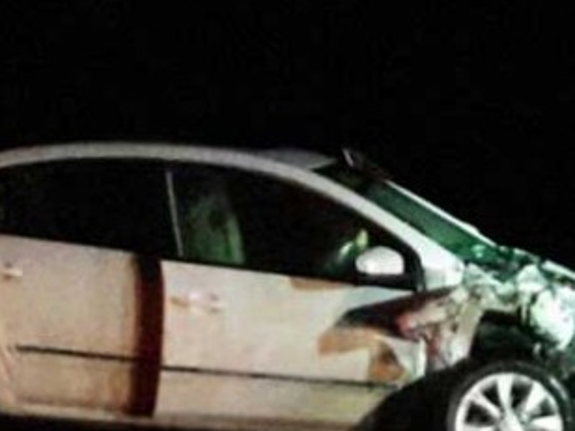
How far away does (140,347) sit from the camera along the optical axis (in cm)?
1096

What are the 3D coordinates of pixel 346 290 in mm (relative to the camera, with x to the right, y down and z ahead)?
(261, 332, 10884)

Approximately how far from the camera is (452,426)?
1065cm

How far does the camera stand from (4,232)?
11.2m

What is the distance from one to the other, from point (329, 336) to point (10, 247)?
1.51m

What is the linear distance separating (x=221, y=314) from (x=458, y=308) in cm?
105

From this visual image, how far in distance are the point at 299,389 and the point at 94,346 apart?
945 mm

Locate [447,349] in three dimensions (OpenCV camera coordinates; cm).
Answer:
(71, 60, 1083)

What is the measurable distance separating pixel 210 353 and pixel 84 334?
0.57 meters

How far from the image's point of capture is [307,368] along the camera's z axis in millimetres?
10849

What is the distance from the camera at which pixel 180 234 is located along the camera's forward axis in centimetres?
1107

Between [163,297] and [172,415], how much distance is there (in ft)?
1.75

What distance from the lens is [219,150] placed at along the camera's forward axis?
446 inches

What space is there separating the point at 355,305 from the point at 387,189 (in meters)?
0.85

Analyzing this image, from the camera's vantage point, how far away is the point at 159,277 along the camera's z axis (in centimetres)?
1097

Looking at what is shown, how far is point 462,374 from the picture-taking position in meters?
10.7

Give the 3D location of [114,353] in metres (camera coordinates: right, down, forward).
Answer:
(-0.77, 0.62, 10.99)

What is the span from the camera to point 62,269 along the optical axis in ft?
36.2
